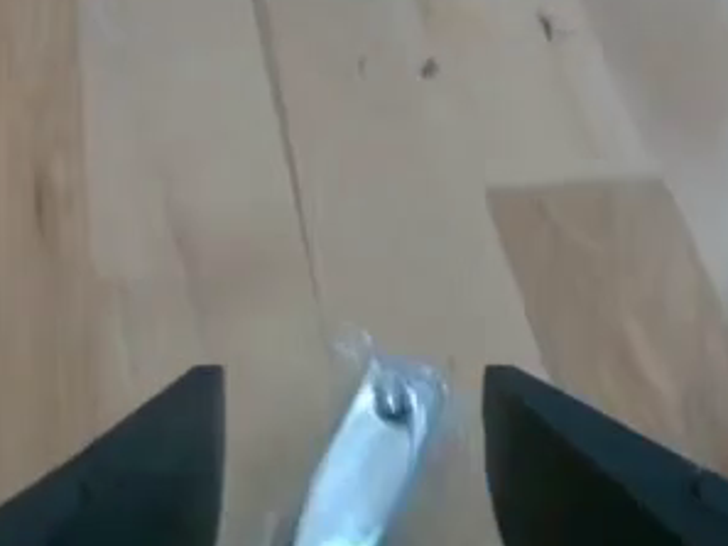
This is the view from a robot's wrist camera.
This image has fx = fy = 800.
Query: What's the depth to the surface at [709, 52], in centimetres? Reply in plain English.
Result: The camera sees the surface at [709, 52] at a depth of 22.2 cm.
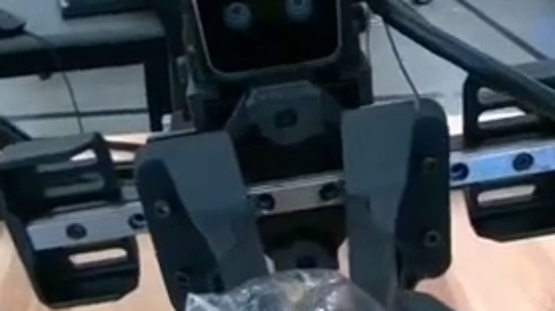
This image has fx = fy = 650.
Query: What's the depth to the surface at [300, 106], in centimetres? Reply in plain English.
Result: The camera sees the surface at [300, 106] at a depth of 20.3 cm.
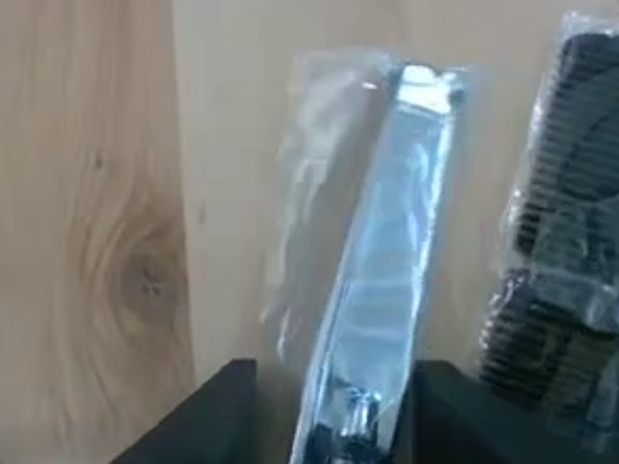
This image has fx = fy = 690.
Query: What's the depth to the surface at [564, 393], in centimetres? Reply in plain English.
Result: The camera sees the surface at [564, 393] at a depth of 10.9 cm.
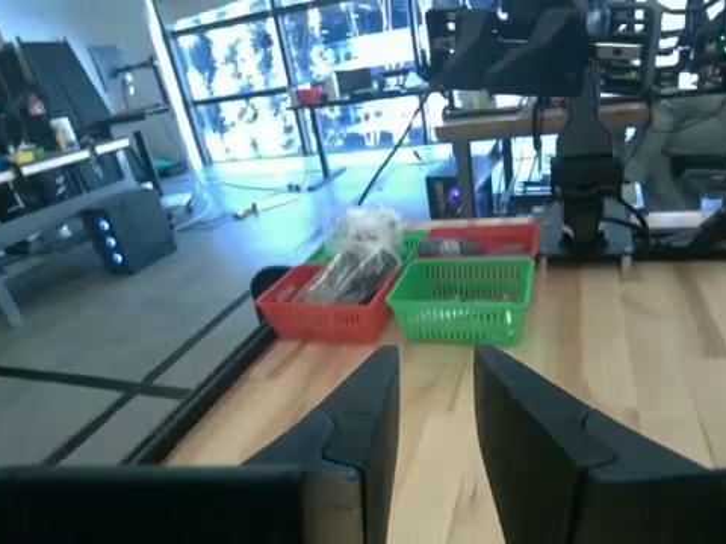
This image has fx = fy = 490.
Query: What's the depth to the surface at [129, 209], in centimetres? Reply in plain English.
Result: The camera sees the surface at [129, 209] at a depth of 355.5 cm.
